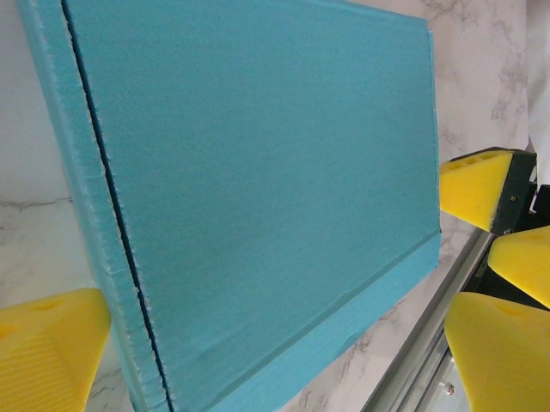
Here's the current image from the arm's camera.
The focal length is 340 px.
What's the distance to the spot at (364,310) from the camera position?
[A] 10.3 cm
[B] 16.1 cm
[B]
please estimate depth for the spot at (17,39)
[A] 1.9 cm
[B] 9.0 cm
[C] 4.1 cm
[B]
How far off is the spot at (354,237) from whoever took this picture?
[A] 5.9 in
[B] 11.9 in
[A]
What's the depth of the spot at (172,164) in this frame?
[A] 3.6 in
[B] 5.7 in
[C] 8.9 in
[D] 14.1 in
[A]
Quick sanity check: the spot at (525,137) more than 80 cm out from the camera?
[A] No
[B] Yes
[A]
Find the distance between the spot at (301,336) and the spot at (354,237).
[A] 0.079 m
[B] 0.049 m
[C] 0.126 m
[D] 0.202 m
[B]
